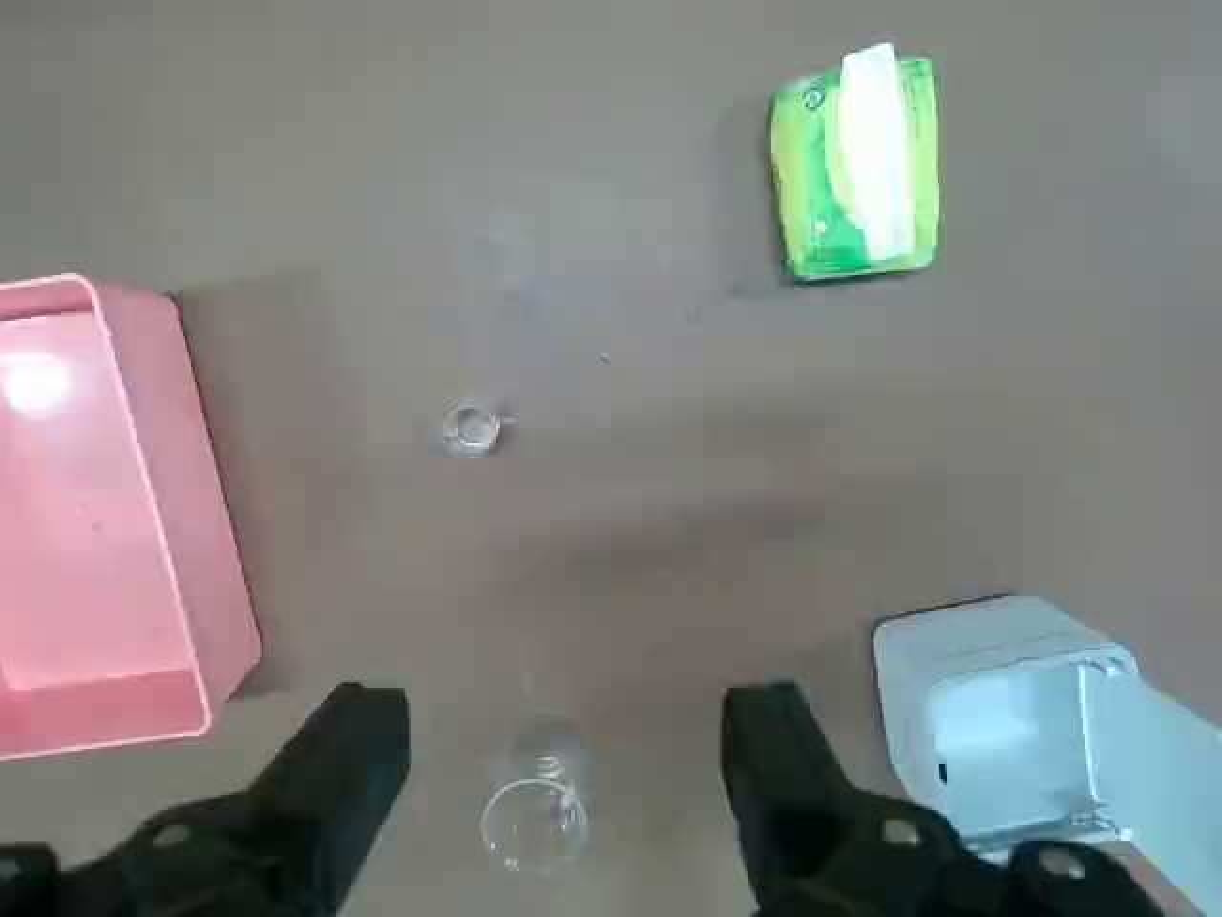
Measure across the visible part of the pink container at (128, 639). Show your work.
Physical span: about 31.6 cm
Opposite edges: (129, 291), (129, 742)
Span in the image = 742 - 291 = 451 px
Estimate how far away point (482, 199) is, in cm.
54.8
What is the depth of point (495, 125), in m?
0.54
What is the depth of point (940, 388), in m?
0.57
